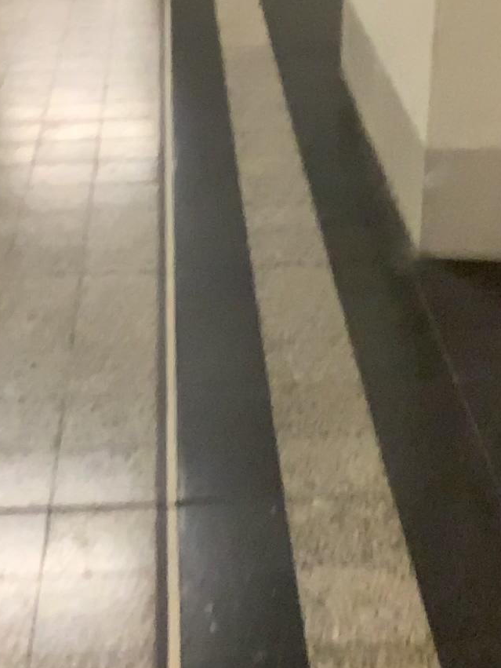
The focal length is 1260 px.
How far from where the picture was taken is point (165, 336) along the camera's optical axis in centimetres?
292

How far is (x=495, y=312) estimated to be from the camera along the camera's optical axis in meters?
3.02

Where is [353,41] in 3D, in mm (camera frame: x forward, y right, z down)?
(4064, 332, -939)

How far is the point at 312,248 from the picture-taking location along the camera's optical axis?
3316mm

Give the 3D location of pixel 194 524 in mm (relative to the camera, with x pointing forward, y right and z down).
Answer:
(2299, -101, 348)

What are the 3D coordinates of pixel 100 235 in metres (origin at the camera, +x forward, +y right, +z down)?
(3.44, -0.41, -0.27)

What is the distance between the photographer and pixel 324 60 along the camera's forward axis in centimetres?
482

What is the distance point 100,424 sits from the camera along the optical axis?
2601mm

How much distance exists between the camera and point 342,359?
282 cm

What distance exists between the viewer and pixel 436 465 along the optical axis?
2.46 meters

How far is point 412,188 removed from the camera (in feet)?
10.9

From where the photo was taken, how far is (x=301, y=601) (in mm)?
2116
